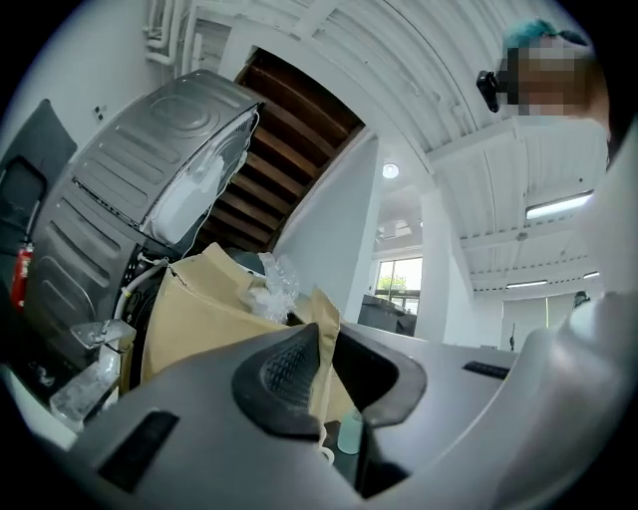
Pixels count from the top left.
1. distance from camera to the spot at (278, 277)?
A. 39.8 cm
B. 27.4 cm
A. 39.8 cm
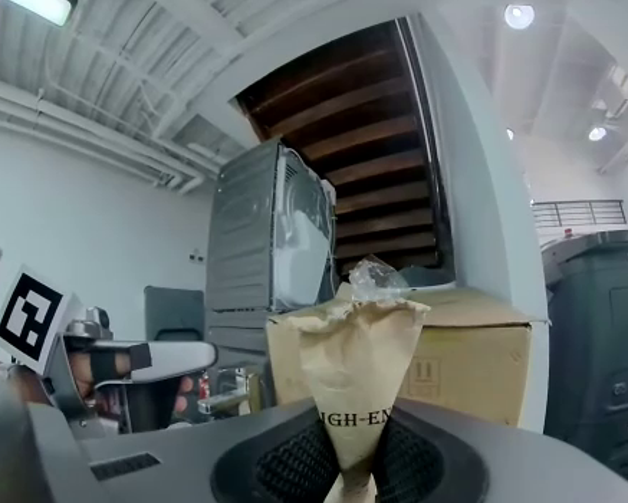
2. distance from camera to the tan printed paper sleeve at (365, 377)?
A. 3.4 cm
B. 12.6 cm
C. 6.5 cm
C. 6.5 cm
